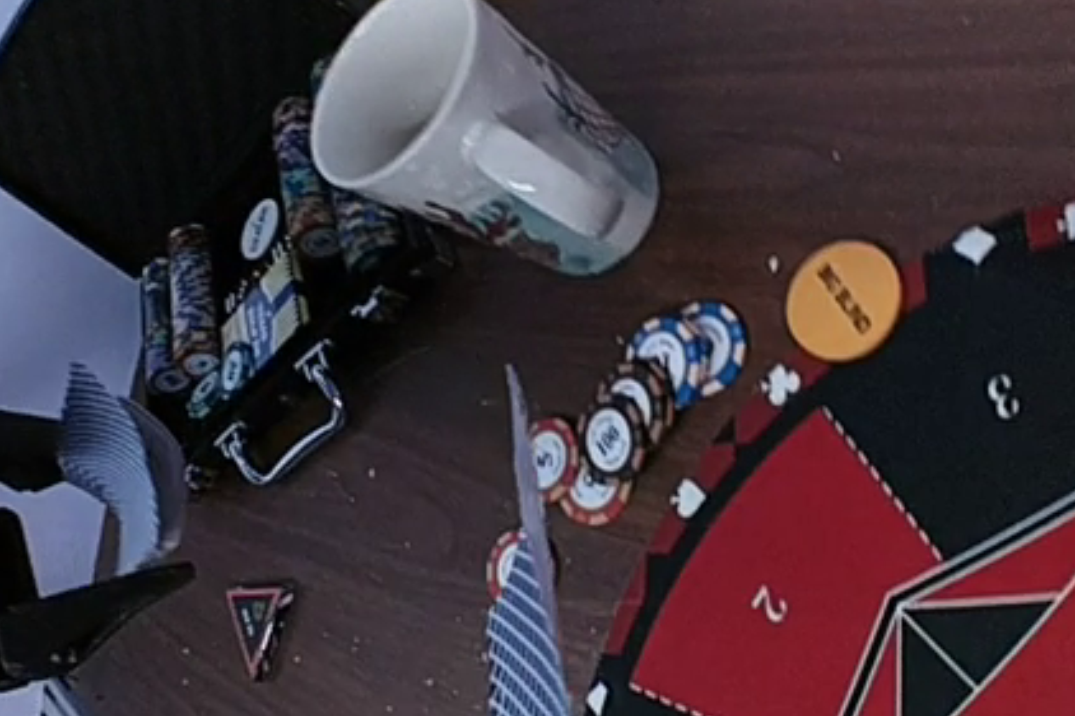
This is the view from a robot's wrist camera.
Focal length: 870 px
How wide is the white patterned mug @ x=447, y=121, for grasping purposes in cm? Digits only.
7.6
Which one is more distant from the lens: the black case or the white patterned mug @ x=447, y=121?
black case
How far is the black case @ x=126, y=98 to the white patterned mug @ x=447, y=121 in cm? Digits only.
41.4
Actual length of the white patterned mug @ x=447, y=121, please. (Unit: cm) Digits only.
15.4
